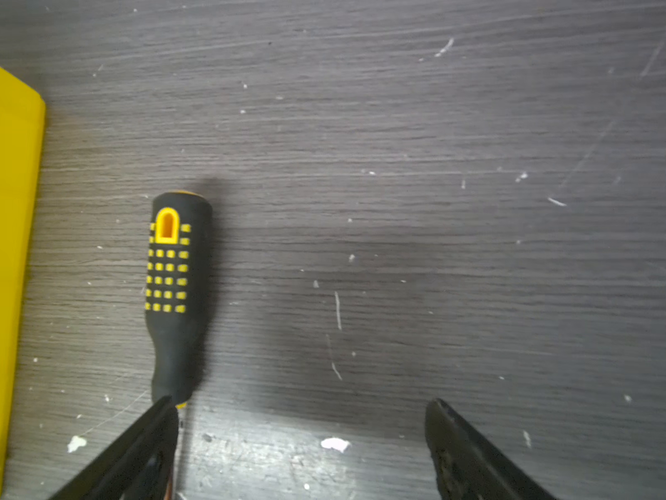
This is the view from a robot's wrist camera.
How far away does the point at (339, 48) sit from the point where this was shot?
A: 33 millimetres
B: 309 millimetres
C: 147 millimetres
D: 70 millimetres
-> C
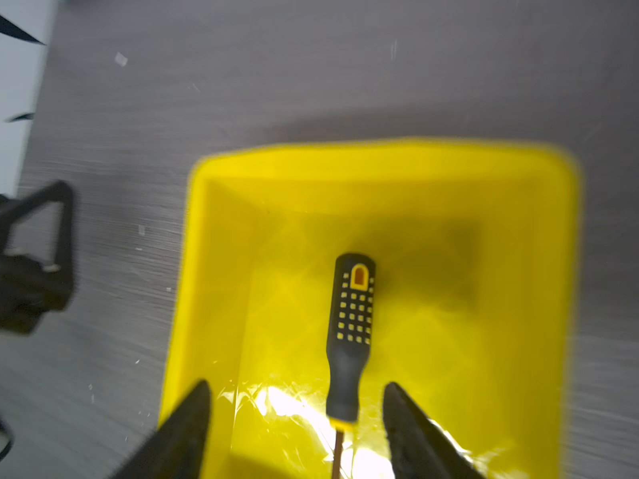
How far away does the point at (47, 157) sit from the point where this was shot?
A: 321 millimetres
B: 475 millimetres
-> A
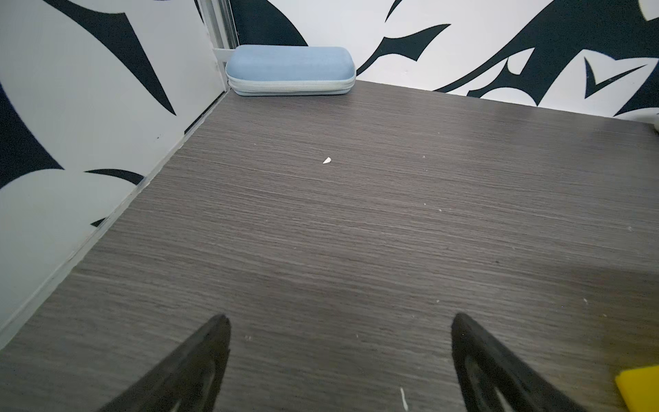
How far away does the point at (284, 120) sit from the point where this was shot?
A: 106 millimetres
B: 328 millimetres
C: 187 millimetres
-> B
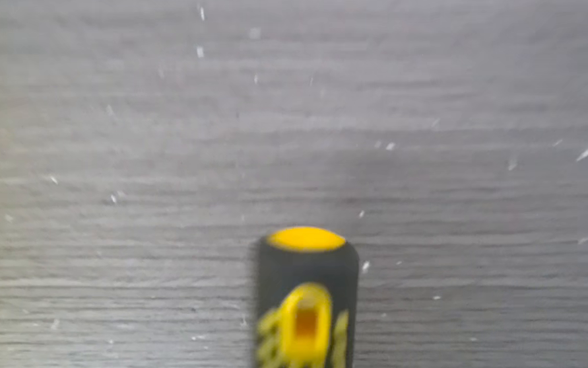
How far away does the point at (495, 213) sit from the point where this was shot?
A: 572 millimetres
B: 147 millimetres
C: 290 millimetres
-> B
